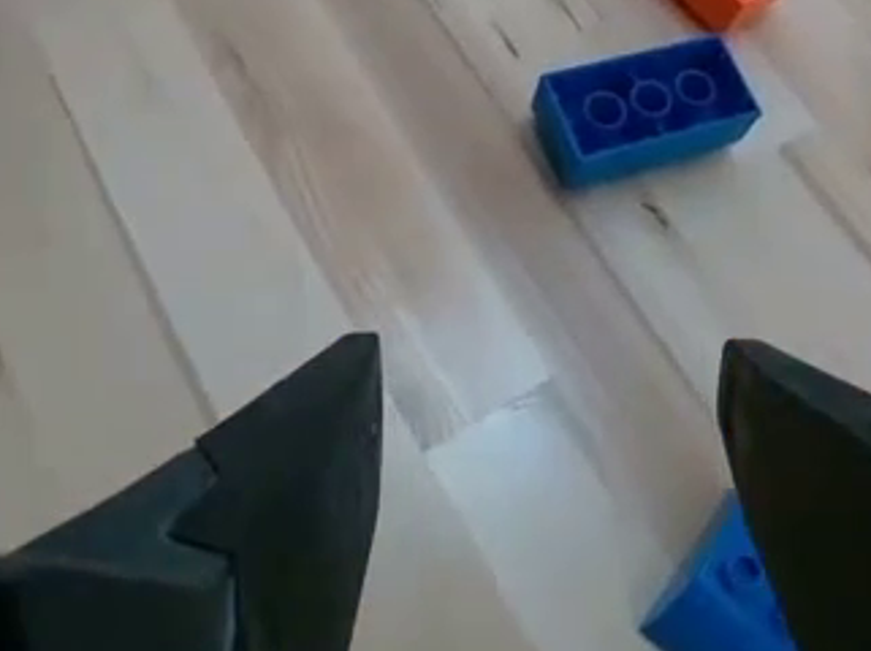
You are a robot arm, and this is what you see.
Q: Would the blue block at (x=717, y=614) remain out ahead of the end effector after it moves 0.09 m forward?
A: No.
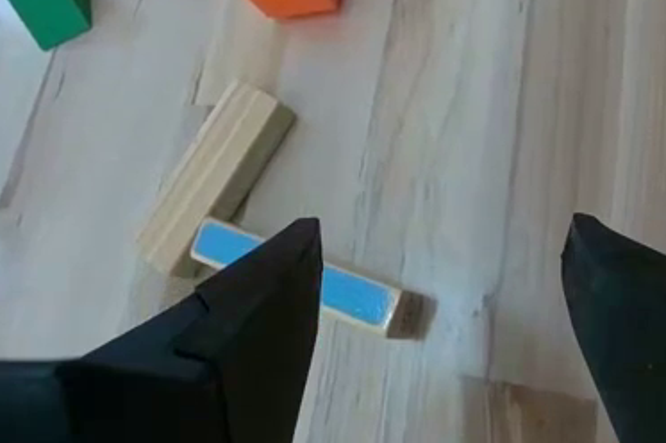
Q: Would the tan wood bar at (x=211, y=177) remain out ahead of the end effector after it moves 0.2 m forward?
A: No.
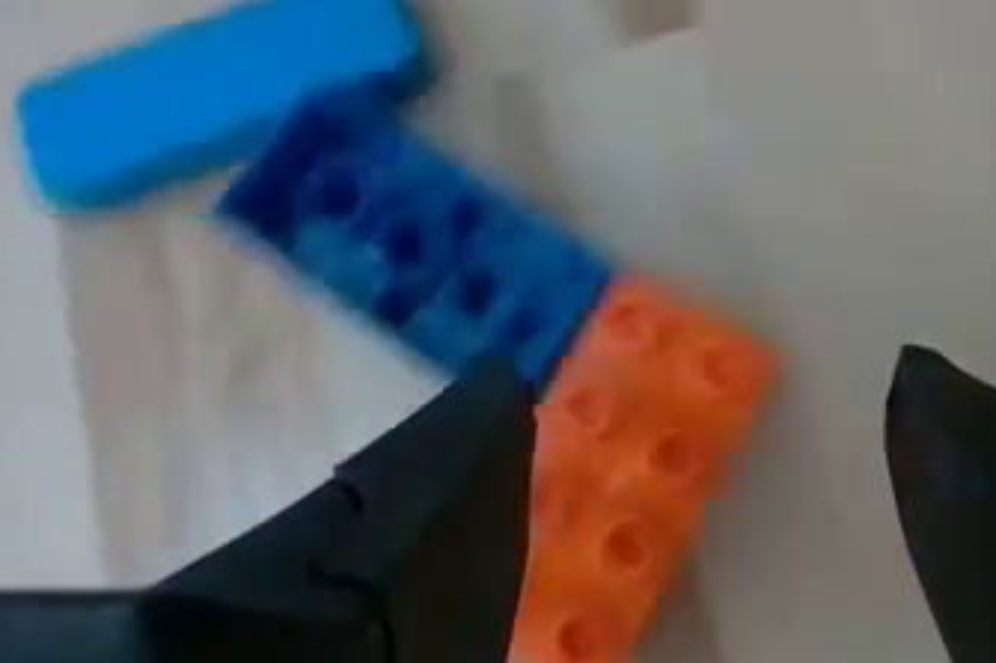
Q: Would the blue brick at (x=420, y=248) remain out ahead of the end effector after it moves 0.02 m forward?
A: Yes.
